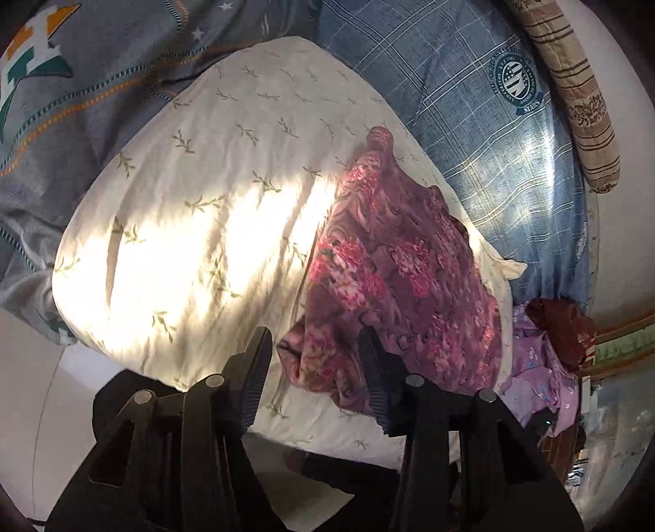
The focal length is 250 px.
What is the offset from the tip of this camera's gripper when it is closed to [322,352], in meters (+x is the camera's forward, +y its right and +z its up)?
(0.020, 0.004, -0.017)

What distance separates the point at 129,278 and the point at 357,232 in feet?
0.548

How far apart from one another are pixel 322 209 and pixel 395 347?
0.129 meters

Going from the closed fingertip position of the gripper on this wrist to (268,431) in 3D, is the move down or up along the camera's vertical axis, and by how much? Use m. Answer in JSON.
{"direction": "down", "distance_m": 0.095}

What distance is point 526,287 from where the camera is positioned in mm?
617

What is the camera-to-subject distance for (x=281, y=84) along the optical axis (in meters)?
0.245

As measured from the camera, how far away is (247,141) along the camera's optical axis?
0.192 m

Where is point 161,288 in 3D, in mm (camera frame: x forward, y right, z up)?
(134, -95, -12)

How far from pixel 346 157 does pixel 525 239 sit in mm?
604

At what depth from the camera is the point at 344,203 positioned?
8.10 inches

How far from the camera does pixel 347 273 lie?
0.172 m

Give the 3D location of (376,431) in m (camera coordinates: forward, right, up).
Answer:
(0.220, 0.063, -0.171)

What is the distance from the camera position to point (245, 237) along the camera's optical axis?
171 mm

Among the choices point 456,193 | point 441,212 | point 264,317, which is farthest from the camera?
point 456,193

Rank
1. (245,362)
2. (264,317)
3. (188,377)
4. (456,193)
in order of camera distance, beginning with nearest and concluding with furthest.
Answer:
1. (245,362)
2. (188,377)
3. (264,317)
4. (456,193)

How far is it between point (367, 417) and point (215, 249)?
0.203m

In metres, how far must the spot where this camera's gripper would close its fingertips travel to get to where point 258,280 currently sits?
0.061

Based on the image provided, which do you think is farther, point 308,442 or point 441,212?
point 441,212

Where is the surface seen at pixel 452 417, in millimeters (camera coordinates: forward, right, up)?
(62, 44, -48)

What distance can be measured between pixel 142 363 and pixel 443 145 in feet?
1.895

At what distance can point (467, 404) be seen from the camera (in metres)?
0.065

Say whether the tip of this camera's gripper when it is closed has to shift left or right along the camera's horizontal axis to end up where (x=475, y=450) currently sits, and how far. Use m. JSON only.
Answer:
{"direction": "right", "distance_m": 0.045}

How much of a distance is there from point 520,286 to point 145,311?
0.911 m

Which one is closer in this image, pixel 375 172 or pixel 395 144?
pixel 375 172

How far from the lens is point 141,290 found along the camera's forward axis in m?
0.127

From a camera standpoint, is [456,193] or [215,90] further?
[456,193]

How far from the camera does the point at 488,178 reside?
0.453 metres
